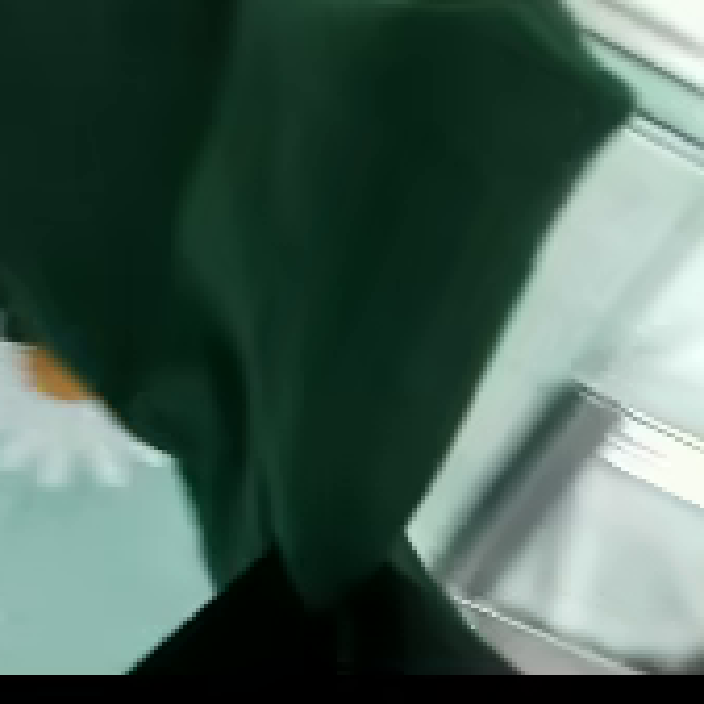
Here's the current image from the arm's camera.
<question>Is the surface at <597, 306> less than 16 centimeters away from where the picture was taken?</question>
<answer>no</answer>
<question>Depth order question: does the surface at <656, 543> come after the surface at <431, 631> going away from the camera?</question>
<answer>yes</answer>
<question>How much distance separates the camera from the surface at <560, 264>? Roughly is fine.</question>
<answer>approximately 39 centimeters</answer>
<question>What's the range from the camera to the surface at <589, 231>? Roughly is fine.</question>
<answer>approximately 39 centimeters</answer>
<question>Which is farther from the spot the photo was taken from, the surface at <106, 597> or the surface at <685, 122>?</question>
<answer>the surface at <106, 597></answer>
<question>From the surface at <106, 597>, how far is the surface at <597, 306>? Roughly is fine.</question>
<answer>approximately 27 centimeters</answer>
